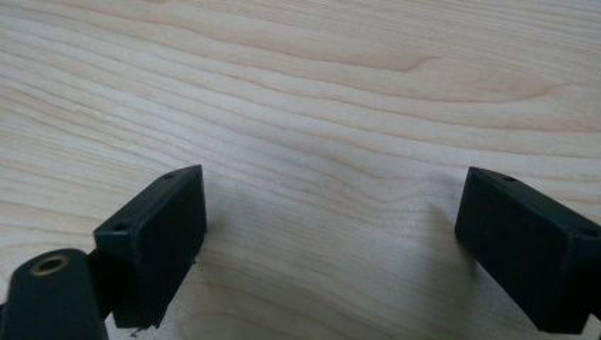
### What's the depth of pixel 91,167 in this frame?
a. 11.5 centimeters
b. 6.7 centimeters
a.

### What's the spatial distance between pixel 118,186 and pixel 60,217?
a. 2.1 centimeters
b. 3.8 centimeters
a.

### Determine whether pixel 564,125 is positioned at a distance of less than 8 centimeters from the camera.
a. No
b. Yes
a.

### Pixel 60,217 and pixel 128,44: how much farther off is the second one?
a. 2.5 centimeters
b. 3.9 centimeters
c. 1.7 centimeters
b.

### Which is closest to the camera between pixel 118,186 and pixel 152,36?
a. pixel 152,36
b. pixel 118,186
b.

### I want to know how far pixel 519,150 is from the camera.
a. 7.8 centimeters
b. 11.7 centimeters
b.

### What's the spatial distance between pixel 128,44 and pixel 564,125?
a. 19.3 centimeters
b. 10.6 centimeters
a.

